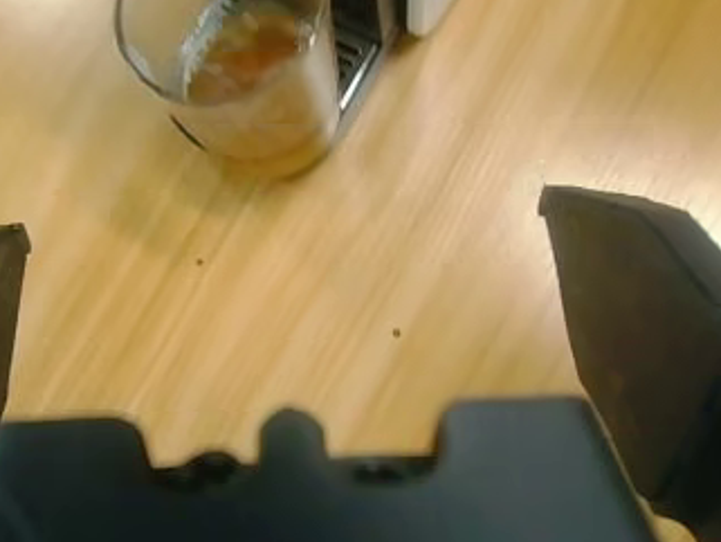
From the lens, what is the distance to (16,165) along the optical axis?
0.33 metres

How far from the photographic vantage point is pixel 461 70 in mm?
323

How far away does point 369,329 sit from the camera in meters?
0.30

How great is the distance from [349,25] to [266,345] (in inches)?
5.80

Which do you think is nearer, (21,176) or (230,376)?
(230,376)

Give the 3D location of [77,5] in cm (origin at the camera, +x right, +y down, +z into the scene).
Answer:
(-15.2, -14.3, 34.4)

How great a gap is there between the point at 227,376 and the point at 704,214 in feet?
0.71

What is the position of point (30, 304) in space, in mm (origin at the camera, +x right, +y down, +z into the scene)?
(-163, 17, 312)

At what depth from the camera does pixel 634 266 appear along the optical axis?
100 millimetres

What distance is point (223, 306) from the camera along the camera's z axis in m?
0.31

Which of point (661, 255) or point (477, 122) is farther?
point (477, 122)

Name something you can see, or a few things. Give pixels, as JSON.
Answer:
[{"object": "coffee", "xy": [252, 86]}]

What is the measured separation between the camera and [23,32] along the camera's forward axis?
13.50 inches

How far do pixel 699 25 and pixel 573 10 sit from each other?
2.12 inches

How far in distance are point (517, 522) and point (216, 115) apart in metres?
0.20

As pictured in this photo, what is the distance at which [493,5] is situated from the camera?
1.080 ft

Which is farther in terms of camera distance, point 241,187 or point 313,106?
point 241,187

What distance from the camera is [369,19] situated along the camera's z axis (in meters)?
0.28
